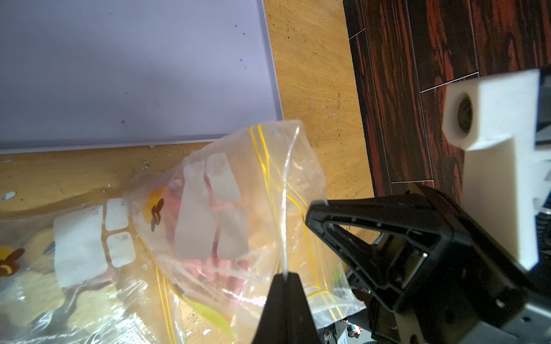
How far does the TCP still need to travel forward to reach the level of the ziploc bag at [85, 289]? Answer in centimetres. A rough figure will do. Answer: About 3 cm
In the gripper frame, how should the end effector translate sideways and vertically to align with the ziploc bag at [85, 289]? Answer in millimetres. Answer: 154 mm left, then 55 mm down
